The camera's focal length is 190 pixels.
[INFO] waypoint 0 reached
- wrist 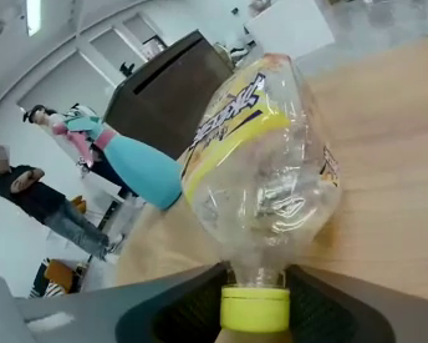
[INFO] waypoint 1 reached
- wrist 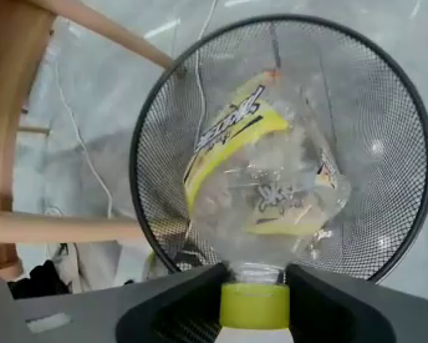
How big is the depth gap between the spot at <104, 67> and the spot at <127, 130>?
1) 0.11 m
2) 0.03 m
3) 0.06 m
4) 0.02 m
1) 0.11 m
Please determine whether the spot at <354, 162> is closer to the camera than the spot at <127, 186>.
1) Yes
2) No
1) Yes
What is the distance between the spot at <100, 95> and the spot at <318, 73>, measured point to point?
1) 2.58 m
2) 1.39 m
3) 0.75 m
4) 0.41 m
3) 0.75 m
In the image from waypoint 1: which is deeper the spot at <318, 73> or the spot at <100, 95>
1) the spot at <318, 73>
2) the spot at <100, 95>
2) the spot at <100, 95>
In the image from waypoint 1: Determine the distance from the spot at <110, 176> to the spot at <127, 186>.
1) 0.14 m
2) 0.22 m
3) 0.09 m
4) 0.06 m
3) 0.09 m
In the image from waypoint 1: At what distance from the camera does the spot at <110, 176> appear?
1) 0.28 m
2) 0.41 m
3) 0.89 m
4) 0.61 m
4) 0.61 m
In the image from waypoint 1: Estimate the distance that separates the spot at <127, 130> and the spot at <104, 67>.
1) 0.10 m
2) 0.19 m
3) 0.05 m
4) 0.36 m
4) 0.36 m
